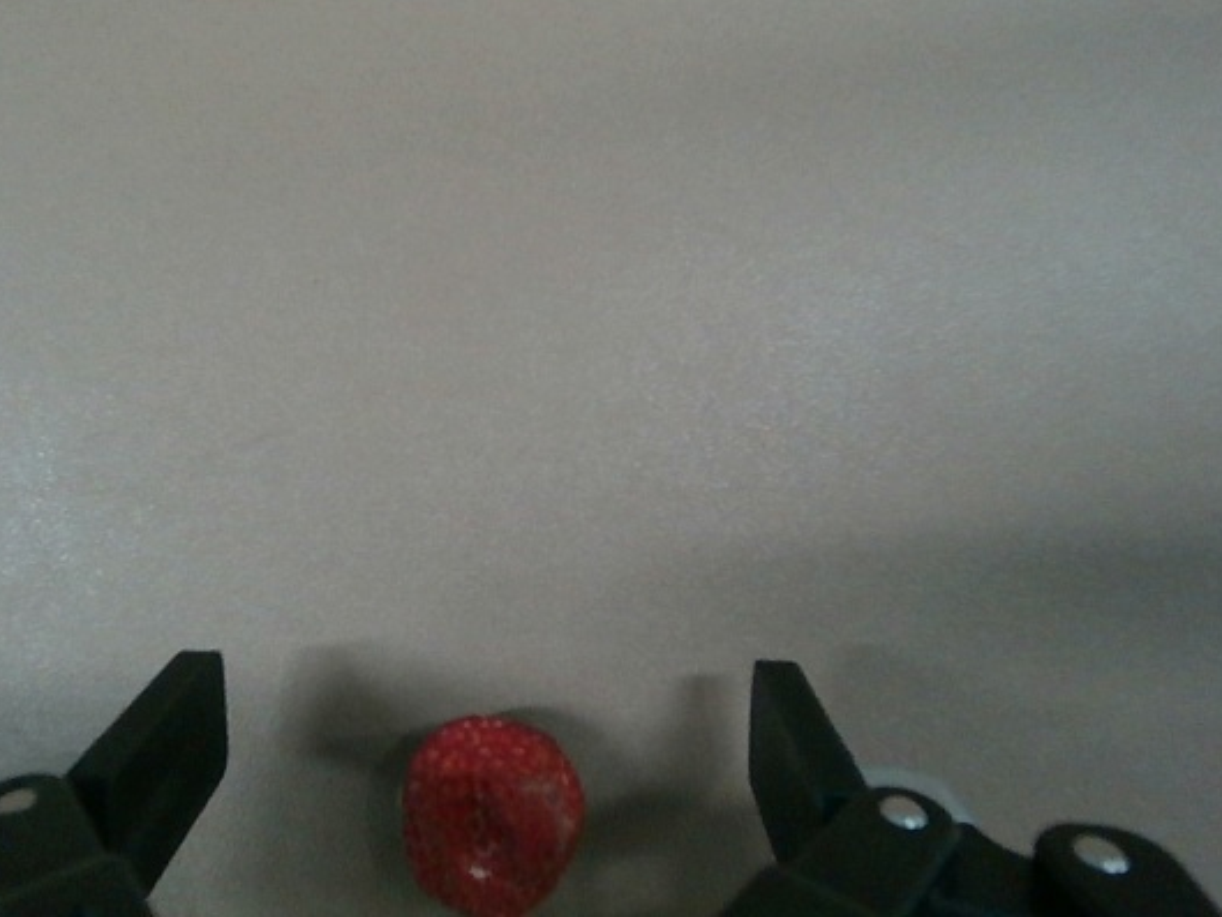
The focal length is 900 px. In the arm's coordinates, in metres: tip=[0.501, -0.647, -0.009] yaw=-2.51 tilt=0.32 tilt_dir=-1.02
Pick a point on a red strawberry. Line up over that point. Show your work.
Red strawberry: pixel (495, 800)
Spot straight below the gripper: (489, 711)
Error right in the image: about 0.002 m
Error up in the image: about -0.011 m
Image right, in the arm's axes = (cos(yaw), sin(yaw)) = (cos(-2.51), sin(-2.51)) = (-0.807, -0.590)
Image up, in the arm's axes = (-sin(yaw), cos(yaw)) = (0.590, -0.807)
Move = error right * image right + error up * image up = 0.002 * (-0.807, -0.590) + (-0.011) * (0.590, -0.807) = (-0.008, 0.008) m
Goal = tip + move = (0.501, -0.647) + (-0.008, 0.008) = (0.493, -0.639) m
Length of the move = sqrt((-0.008)^2 + 0.008^2) = 0.011 m
Lined up to begin with (within 0.02 m)? 0.011 < 0.02, so yes
